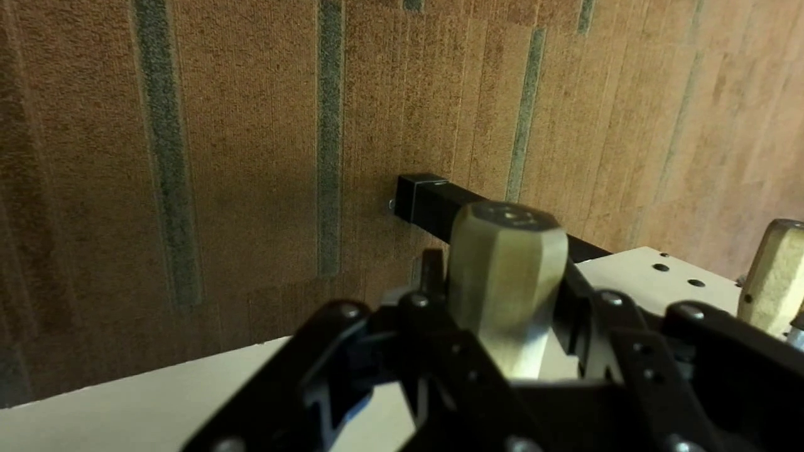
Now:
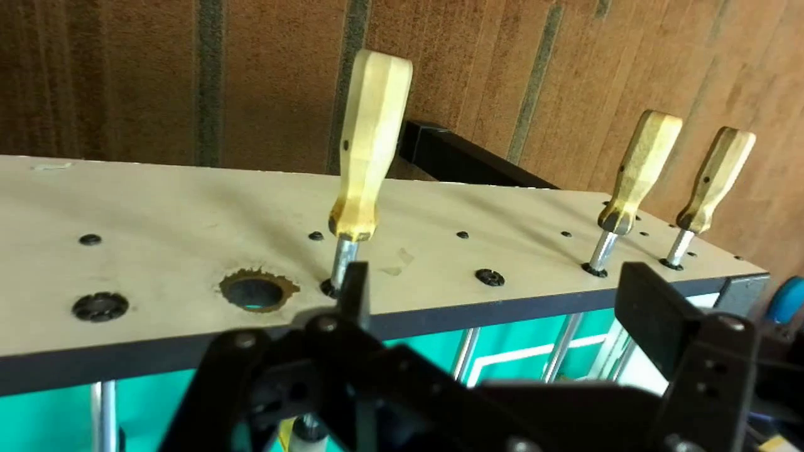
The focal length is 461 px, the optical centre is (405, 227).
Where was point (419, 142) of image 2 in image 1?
[415, 200]
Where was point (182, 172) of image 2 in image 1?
[154, 391]
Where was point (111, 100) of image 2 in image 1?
[57, 221]
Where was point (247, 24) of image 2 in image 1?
[207, 107]
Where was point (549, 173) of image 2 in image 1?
[551, 199]
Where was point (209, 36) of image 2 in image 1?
[164, 129]
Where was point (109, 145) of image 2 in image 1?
[62, 272]
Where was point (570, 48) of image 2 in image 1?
[556, 68]
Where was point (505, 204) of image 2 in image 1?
hidden
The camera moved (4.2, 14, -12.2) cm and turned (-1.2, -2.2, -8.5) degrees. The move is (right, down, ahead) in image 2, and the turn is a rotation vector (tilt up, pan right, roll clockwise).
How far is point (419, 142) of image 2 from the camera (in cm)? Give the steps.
Match in image 1: (415, 200)
Lens distortion: small
Without the rotation = (415, 200) rotated by (1.2, 2.2, 8.5) degrees = (437, 193)
Disparity in y = 193 - 142 = 51 px
Pixels from centre = 193 - 227 = -34 px
Depth = (focal length * move down - pixels from centre * move ahead) / disparity = (461 * 14 - (-34) * (-12.2)) / 51 = (6454 - 414.8) / 51 = 6039.2 / 51 = 118.4 cm
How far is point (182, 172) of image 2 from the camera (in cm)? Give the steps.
Match in image 1: (154, 391)
Lens distortion: small
Without the rotation = (154, 391) rotated by (1.2, 2.2, 8.5) degrees = (158, 341)
Disparity in y = 341 - 172 = 169 px
Pixels from centre = 341 - 227 = 114 px
Depth = (focal length * move down - pixels from centre * move ahead) / disparity = (461 * 14 - 114 * (-12.2)) / 169 = (6454 - (-1390.8)) / 169 = 7844.8 / 169 = 46.4 cm
